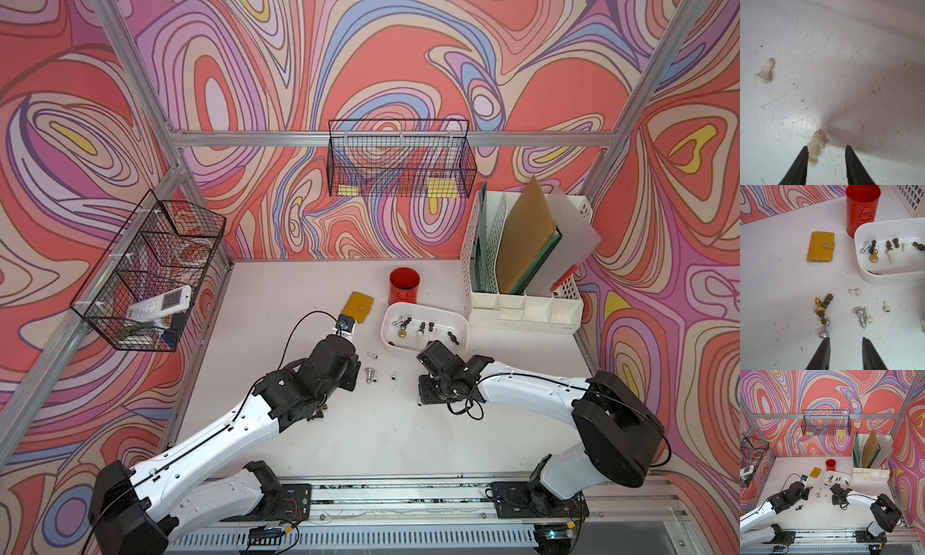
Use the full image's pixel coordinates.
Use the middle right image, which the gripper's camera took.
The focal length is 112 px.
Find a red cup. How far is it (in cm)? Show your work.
Position in the image: (863, 209)
Endpoints: (846, 210), (876, 210)
Span in the image = 876 - 846 = 30 px
True span ~ 8.2 cm
Distance = focal length * true span / span in the image = 112 * 8.2 / 30 = 30.6 cm
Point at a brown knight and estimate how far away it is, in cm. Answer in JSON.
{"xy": [828, 300], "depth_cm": 28.9}
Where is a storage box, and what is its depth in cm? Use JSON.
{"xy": [899, 277], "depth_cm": 26.9}
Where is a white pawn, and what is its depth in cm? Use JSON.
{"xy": [855, 292], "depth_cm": 30.2}
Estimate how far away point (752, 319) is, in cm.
29.0
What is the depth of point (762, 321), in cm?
28.8
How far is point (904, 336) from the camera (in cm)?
26.2
